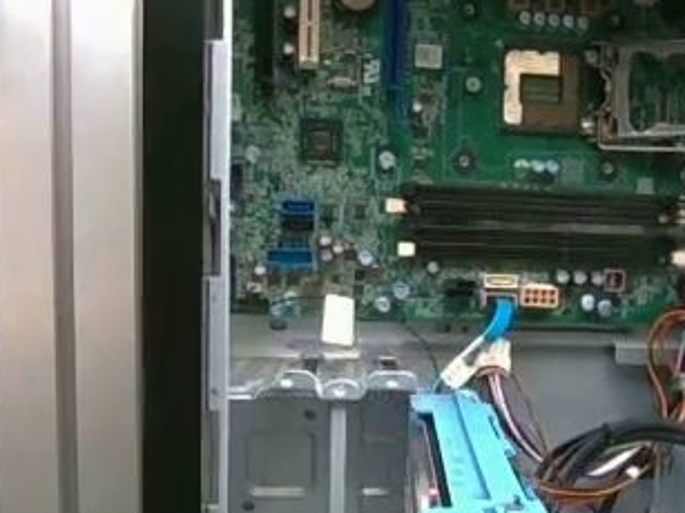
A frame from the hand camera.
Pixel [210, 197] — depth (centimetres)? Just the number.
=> 30.0
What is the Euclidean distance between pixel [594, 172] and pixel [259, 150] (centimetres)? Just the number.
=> 17.2
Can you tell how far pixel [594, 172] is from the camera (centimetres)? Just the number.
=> 45.8
